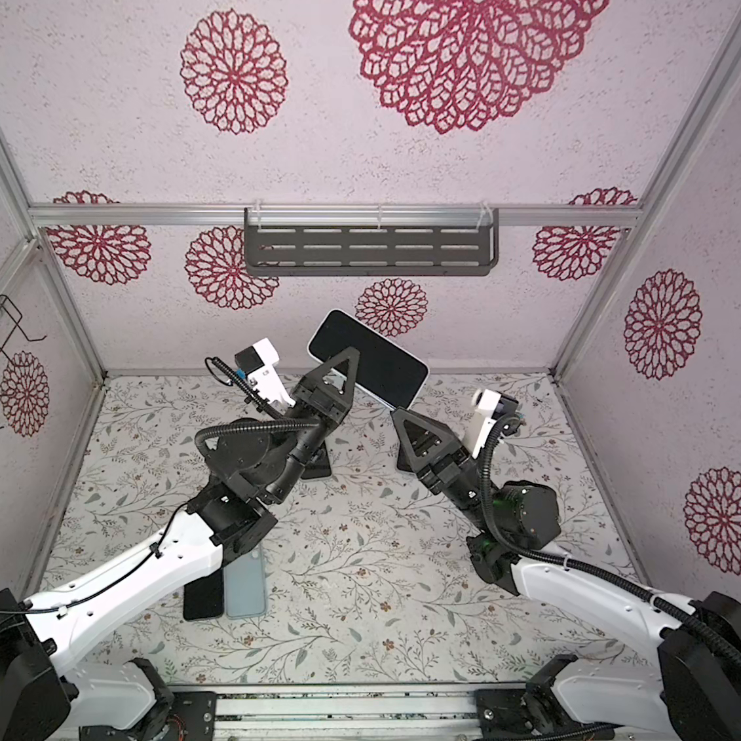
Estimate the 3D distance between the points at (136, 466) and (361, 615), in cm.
56.2
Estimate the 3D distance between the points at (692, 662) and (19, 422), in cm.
106.1
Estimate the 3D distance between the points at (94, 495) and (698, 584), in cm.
114.9
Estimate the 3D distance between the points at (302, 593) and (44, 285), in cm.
82.6
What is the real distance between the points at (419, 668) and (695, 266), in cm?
84.0
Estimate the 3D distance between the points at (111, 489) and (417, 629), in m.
0.664
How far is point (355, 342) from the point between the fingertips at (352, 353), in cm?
1.5
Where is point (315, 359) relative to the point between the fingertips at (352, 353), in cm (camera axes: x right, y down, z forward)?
-4.7, 0.9, -1.4
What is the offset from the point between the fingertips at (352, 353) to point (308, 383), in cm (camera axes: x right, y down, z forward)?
-5.5, 4.2, -6.0
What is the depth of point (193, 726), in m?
0.745
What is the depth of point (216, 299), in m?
1.115
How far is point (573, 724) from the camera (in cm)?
64.2
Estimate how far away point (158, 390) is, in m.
1.201
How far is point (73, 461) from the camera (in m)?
1.122
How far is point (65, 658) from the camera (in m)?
0.422
